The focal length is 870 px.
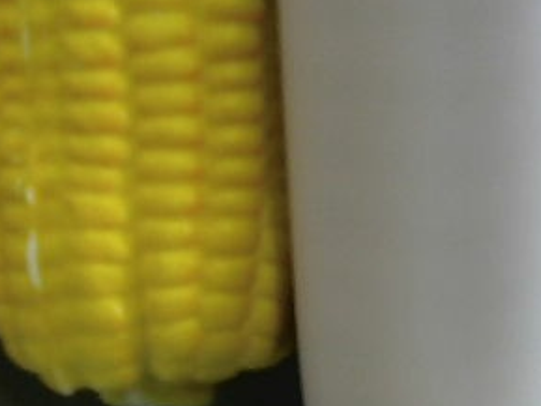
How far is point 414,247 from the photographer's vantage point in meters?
0.102

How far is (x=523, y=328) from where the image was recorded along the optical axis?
101 mm

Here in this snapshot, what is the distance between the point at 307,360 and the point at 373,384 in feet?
0.040

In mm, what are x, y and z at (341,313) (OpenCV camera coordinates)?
(9, 14, 108)

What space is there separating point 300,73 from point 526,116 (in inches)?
1.11

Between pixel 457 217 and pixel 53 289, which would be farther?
pixel 53 289

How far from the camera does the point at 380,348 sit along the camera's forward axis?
0.343ft

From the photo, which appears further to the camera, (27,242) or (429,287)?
(27,242)

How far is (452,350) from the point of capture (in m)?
0.101

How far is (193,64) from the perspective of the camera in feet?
0.382

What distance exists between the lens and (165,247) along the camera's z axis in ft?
0.388

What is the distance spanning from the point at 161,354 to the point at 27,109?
0.038 meters

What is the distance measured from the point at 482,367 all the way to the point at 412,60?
1.46 inches

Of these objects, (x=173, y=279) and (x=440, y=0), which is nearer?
(x=440, y=0)

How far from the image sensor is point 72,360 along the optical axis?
0.123 meters

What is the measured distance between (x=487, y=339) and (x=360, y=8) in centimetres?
4.2

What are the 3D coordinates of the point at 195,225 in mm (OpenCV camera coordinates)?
(-10, 3, 118)

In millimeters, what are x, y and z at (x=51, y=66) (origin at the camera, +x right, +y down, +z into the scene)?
(-28, -18, 118)

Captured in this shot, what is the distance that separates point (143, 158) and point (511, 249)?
50mm

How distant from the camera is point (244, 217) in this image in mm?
119

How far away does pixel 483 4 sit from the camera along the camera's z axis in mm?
97
